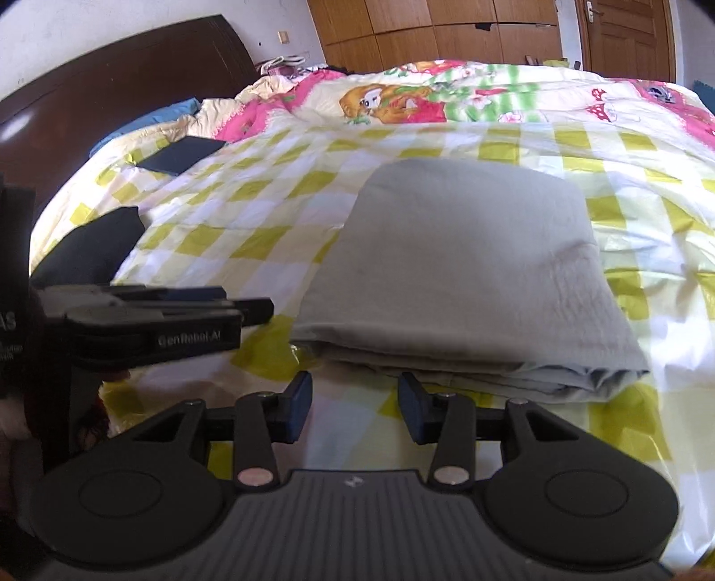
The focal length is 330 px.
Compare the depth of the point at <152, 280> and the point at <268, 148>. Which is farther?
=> point at <268, 148>
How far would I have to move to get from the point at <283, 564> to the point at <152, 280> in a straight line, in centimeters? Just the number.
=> 40.1
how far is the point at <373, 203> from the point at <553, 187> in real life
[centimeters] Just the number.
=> 17.1
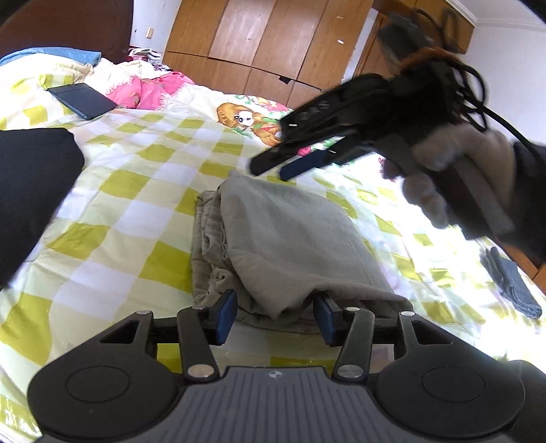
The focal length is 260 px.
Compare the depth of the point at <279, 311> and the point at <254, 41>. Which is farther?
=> point at <254, 41>
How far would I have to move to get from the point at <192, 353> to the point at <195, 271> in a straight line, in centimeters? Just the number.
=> 15.1
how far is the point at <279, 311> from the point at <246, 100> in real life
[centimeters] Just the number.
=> 112.8
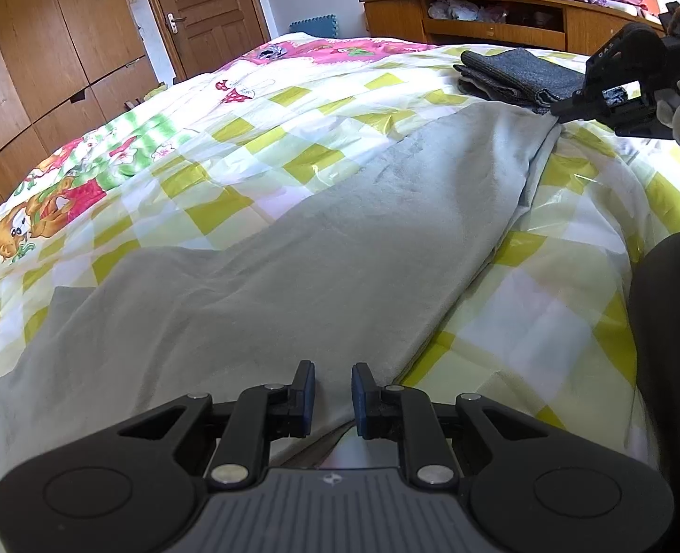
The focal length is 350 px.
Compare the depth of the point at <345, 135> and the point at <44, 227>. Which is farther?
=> point at <44, 227>
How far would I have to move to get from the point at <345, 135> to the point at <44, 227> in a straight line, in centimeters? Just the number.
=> 55.9
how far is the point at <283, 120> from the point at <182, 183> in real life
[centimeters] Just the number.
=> 17.7
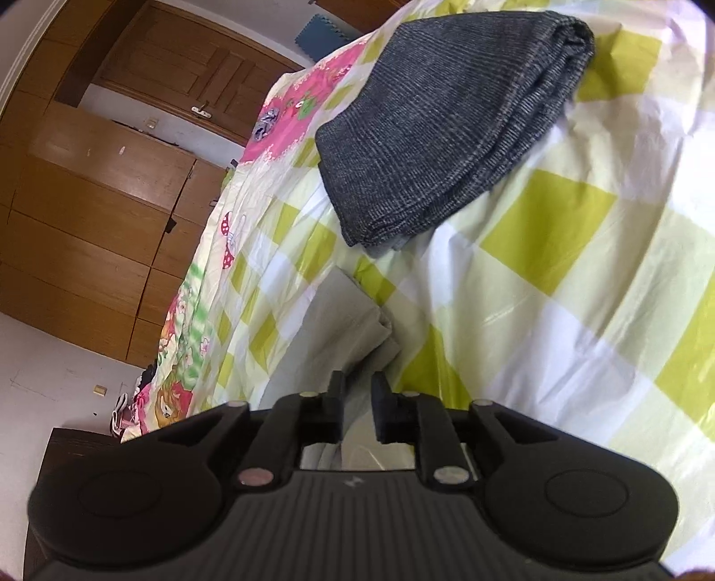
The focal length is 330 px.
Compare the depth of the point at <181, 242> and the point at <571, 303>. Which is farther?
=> point at <181, 242>
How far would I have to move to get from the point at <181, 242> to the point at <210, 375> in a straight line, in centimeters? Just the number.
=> 194.8
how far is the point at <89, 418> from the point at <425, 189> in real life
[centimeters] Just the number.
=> 230.4
